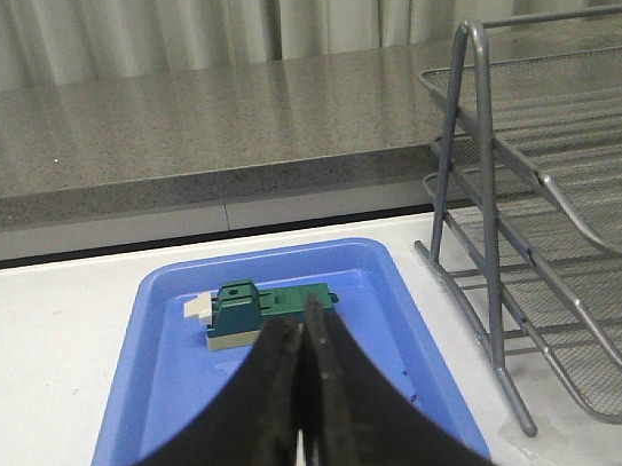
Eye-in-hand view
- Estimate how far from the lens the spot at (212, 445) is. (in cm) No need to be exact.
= 7
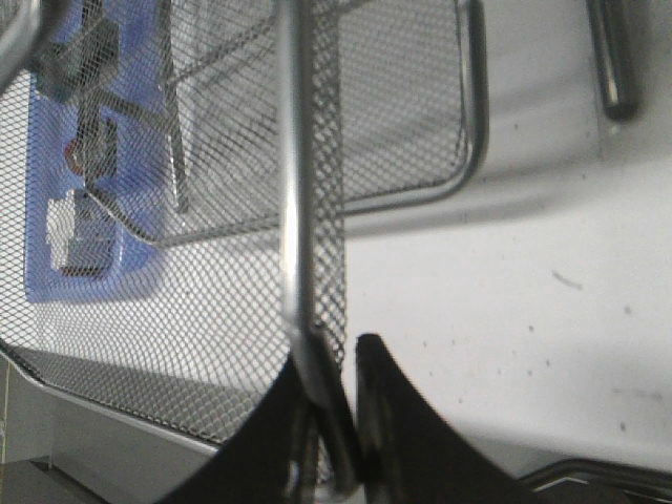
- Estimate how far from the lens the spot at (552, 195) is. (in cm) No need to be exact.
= 17
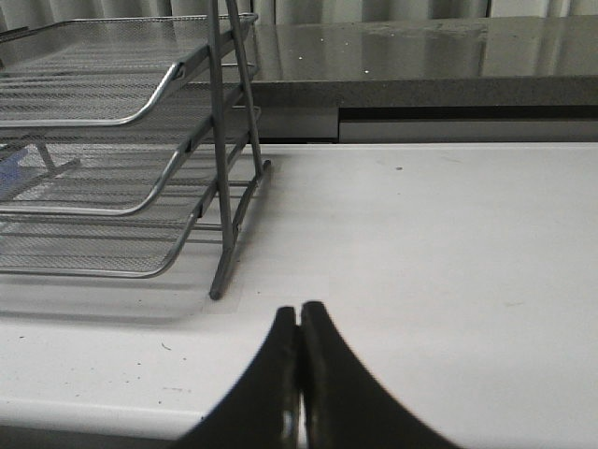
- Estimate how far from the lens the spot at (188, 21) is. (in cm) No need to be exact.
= 62
